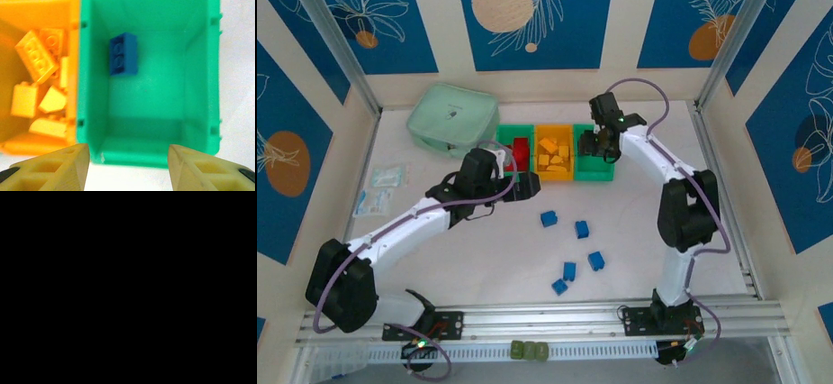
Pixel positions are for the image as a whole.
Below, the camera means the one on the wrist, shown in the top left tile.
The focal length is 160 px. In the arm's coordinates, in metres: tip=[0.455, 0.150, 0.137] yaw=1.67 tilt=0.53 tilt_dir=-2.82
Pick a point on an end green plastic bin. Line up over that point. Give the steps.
End green plastic bin: at (151, 131)
Going straight down, the gripper lands at: (139, 124)
Error right in the image ~ 0.016 m
Error up in the image ~ -0.009 m
Image right, in the arm's axes = (cos(yaw), sin(yaw)) = (cos(1.67), sin(1.67)) = (-0.099, 0.995)
Image up, in the arm's axes = (-sin(yaw), cos(yaw)) = (-0.995, -0.099)
Move = error right * image right + error up * image up = 0.016 * (-0.099, 0.995) + (-0.009) * (-0.995, -0.099) = (0.007, 0.017) m
New position = tip + move = (0.455, 0.150) + (0.007, 0.017) = (0.462, 0.167) m
Distance to move = sqrt(0.007**2 + 0.017**2) = 0.018 m
Lined up to begin with (within 0.02 m)? 0.018 < 0.02, so yes
